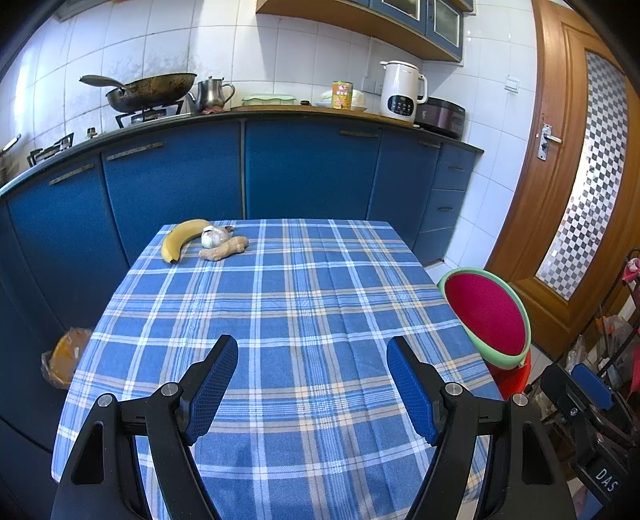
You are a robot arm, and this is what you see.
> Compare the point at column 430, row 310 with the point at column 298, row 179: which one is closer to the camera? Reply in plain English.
The point at column 430, row 310 is nearer.
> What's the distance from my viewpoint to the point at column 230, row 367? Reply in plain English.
I'd say 10.1 cm.
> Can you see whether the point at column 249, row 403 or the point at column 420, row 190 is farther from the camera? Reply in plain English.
The point at column 420, row 190 is the more distant one.
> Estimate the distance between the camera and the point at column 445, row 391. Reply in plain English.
The depth is 7.2 cm.
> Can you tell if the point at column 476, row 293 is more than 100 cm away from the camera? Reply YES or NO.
NO
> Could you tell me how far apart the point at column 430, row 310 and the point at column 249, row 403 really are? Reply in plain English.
Around 28.8 cm, point to point.
